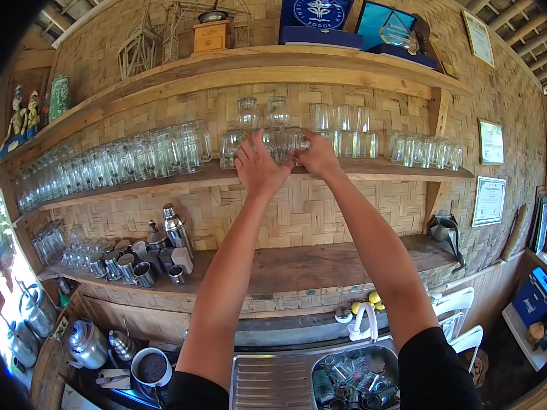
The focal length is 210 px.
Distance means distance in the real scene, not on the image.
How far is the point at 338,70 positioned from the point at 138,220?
0.844 m

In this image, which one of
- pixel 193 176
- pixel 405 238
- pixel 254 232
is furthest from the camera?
pixel 405 238

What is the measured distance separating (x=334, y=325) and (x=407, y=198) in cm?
56.6

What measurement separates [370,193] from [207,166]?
52.5 centimetres

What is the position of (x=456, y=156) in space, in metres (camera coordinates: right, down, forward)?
(0.584, -0.168, 0.473)

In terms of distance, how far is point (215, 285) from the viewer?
263 mm

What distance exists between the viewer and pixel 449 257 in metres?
0.535

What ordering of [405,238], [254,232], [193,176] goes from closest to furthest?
1. [254,232]
2. [193,176]
3. [405,238]

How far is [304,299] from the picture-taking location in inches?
30.56

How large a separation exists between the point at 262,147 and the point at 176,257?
0.412 m

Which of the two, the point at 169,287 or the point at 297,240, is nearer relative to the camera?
the point at 169,287

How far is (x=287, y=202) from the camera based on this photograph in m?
0.670

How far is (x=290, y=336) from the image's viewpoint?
2.335ft

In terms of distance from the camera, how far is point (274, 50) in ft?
1.209

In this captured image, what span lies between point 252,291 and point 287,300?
30.0cm

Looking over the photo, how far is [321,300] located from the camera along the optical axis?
77.6cm

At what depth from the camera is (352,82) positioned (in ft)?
1.744

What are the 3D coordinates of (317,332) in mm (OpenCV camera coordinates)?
(167, 507, 713)

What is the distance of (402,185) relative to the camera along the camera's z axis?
0.645 meters

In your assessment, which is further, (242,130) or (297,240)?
(297,240)

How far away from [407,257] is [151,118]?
2.605ft

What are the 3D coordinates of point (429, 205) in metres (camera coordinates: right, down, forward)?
(0.592, -0.006, 0.640)
